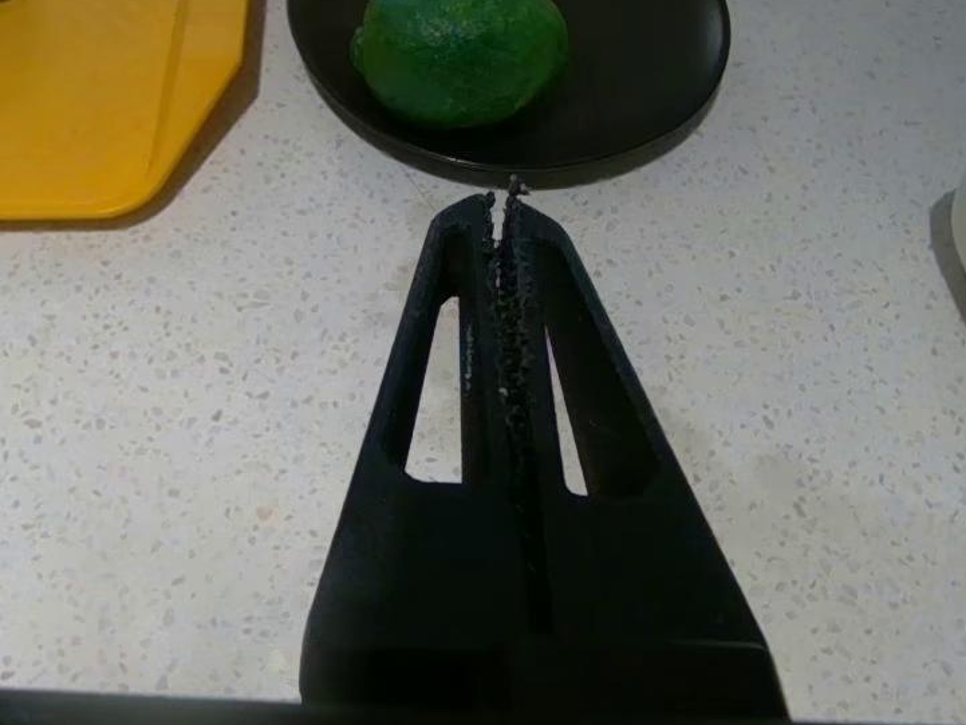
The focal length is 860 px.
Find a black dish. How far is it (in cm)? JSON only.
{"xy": [630, 93], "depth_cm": 37.7}
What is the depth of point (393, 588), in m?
0.074
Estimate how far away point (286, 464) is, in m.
0.292
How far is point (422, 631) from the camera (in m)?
0.070
